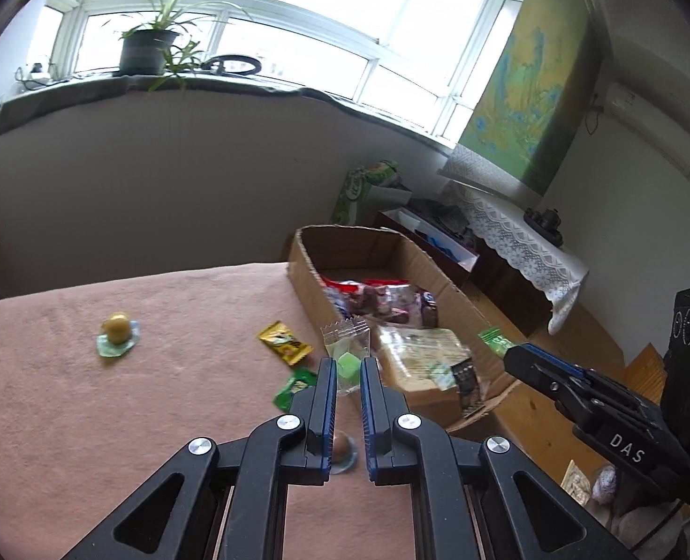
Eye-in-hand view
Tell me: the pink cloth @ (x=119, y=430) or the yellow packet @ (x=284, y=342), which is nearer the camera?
pink cloth

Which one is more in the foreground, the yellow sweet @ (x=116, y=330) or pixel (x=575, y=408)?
pixel (x=575, y=408)

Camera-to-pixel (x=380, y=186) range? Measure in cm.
82.0

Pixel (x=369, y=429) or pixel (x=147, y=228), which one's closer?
pixel (x=369, y=429)

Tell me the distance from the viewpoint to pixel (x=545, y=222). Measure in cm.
103.7

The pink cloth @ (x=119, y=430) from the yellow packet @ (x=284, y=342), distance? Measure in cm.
16.7

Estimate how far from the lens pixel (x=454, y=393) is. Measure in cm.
23.5

